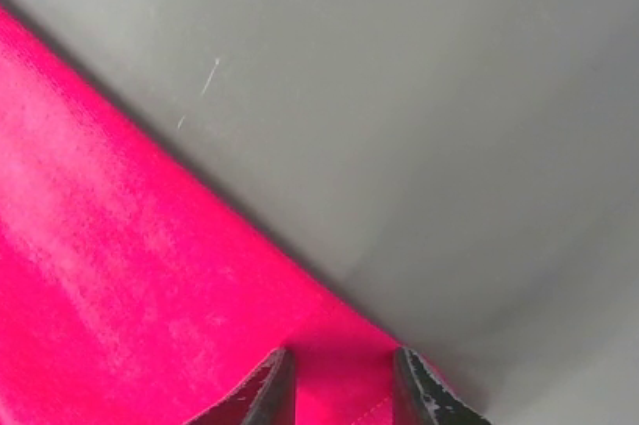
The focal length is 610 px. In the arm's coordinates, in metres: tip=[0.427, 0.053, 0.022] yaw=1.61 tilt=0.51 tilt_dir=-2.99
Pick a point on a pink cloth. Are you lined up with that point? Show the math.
Pink cloth: pixel (64, 297)
Where the gripper would land: (343, 356)
Gap right in the image: about -0.068 m
Gap up in the image: about 0.015 m
Image right, in the arm's axes = (cos(yaw), sin(yaw)) = (cos(1.61), sin(1.61)) = (-0.039, 0.999)
Image up, in the arm's axes = (-sin(yaw), cos(yaw)) = (-0.999, -0.039)
Move = gap right * image right + gap up * image up = -0.068 * (-0.039, 0.999) + 0.015 * (-0.999, -0.039) = (-0.012, -0.069) m
Goal = tip + move = (0.427, 0.053) + (-0.012, -0.069) = (0.415, -0.016) m
Length of the move = sqrt((-0.012)^2 + (-0.069)^2) = 0.070 m
Lined up (within 0.02 m)? 0.070 >= 0.02, so no
